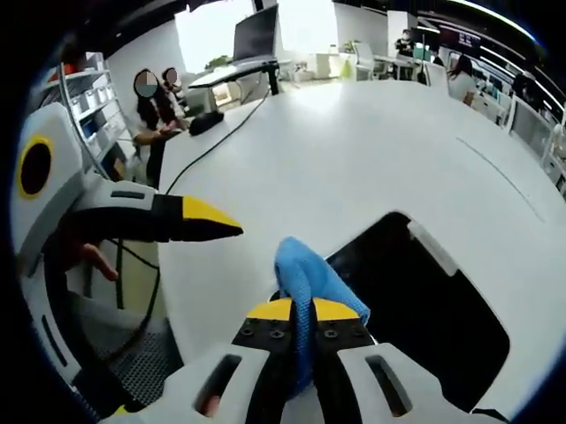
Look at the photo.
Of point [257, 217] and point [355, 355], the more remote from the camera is point [257, 217].
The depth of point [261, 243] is 0.176 metres.
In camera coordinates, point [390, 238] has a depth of 0.159 metres.
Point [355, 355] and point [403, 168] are 0.241 metres apart.
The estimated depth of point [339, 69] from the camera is 2.976 metres.
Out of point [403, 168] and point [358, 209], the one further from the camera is point [403, 168].
